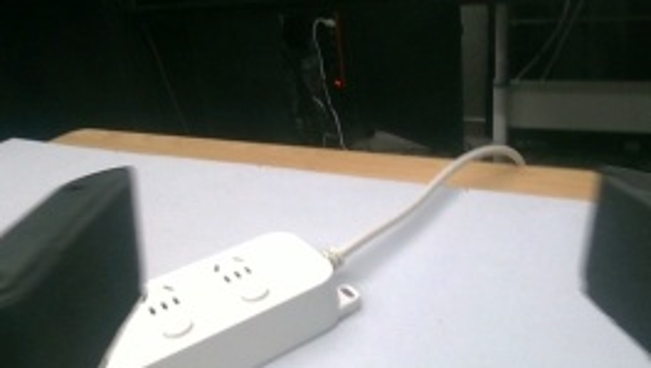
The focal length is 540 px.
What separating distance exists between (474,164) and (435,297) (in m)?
0.233

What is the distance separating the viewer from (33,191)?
1.713 ft

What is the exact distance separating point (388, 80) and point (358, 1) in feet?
3.364

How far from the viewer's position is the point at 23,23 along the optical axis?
3.771 feet

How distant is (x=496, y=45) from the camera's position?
1.644m

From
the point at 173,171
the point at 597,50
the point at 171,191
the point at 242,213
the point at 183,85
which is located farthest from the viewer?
the point at 597,50

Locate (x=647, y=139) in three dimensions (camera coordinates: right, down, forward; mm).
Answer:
(1088, -152, 1844)

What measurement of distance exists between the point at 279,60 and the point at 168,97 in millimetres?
385

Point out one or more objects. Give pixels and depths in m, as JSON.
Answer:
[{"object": "power strip", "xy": [208, 324], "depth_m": 0.263}]

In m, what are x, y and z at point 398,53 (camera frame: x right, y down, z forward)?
(0.278, -0.505, 2.055)

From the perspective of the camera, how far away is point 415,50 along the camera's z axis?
6.571 ft

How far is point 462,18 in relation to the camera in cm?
190.7

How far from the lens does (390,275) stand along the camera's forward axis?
0.341m

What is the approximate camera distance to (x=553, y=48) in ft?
6.164

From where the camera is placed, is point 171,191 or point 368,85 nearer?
point 171,191

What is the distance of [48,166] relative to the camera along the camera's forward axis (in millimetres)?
590

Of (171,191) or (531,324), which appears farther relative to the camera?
(171,191)

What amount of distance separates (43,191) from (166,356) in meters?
0.351
